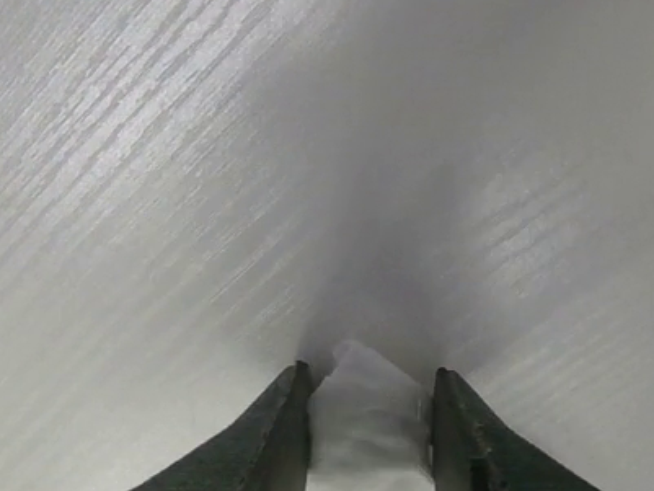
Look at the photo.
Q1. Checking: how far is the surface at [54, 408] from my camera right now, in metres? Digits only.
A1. 0.155

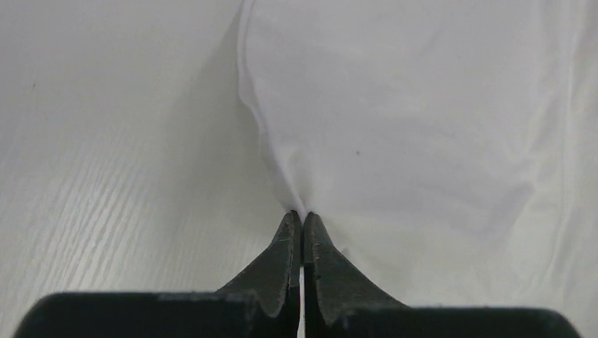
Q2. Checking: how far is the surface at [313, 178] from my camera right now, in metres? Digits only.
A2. 0.261

